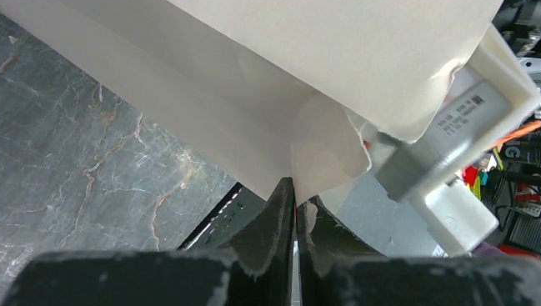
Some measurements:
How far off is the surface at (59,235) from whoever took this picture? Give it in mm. 289 millimetres
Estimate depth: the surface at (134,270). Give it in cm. 3.4 centimetres
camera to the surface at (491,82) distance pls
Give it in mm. 125 millimetres
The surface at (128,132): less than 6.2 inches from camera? No
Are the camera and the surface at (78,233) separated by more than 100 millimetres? Yes
